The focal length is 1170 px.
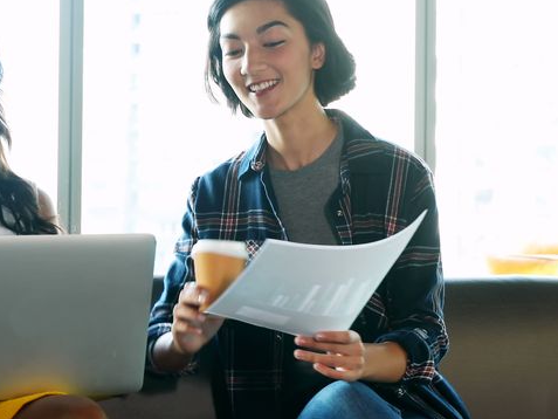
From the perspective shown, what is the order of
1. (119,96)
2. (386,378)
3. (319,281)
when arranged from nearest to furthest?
(319,281), (386,378), (119,96)

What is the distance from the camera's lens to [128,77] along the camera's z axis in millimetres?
3935

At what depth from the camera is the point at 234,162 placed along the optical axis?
2071 mm

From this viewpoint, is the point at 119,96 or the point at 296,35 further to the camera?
the point at 119,96

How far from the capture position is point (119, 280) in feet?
5.05

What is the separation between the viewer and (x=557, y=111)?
4241 millimetres

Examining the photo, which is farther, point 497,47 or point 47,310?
point 497,47

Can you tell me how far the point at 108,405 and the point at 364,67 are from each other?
2.31 meters

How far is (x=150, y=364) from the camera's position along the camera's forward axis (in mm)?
2011

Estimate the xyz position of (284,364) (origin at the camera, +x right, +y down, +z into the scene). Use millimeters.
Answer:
(10, 257, 1944)

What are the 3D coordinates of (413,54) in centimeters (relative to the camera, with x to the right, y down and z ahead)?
(47, -54, 404)

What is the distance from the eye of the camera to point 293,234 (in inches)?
78.3

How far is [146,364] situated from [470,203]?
7.66ft

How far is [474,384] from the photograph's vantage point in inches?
85.9

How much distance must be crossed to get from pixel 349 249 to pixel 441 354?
50 centimetres

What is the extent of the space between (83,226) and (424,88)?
1245 millimetres

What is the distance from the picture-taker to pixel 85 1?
3.86 metres

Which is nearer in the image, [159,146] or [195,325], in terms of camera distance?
[195,325]

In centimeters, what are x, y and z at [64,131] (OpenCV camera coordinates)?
(-68, -25, 381)

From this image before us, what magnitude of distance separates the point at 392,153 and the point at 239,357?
43 centimetres

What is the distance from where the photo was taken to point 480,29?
164 inches

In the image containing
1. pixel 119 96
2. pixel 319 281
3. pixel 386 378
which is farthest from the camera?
pixel 119 96

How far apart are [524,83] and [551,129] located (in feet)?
0.64
